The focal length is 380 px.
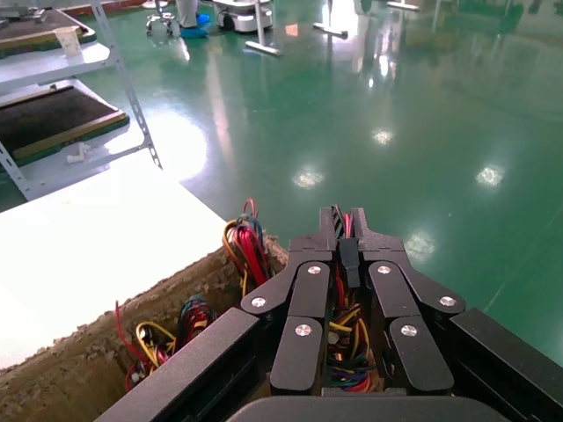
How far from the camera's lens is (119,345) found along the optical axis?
11.96 inches

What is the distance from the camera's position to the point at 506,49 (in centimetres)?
343.9

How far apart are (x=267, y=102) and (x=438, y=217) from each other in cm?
163.7

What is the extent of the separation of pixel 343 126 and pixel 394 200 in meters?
0.828

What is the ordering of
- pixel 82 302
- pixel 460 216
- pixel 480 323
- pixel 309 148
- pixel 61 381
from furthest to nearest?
pixel 309 148, pixel 460 216, pixel 82 302, pixel 61 381, pixel 480 323

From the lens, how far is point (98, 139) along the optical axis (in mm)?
1699

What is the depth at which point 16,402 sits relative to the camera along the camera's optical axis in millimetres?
274

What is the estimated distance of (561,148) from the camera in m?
2.119

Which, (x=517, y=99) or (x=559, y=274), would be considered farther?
(x=517, y=99)

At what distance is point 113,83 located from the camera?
319.7cm

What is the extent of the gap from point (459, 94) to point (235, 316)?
10.342 ft

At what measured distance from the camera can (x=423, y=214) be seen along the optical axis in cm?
182.1

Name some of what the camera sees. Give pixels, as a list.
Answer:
- strands (347,226)

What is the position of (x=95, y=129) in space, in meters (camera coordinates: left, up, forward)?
(0.774, 0.341, 1.685)

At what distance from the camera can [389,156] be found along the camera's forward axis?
2.230 metres

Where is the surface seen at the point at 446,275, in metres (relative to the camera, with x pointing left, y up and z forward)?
(-0.687, -0.269, 1.533)

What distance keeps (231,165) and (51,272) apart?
1.580 metres

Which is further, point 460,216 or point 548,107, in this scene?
point 548,107
